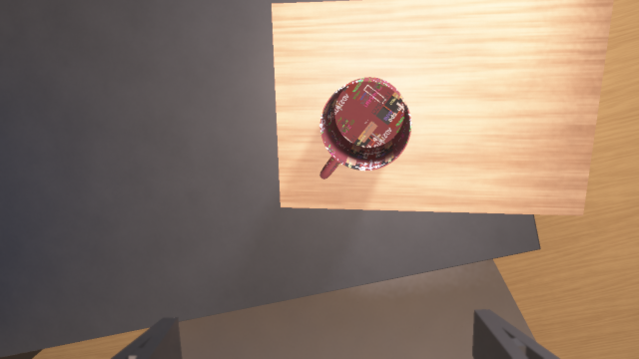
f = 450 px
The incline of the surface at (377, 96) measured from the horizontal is 0 deg.
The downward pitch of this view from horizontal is 73 deg.
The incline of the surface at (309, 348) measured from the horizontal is 90 deg.
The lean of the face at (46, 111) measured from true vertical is 90 deg.
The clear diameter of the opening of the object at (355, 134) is 89 mm.
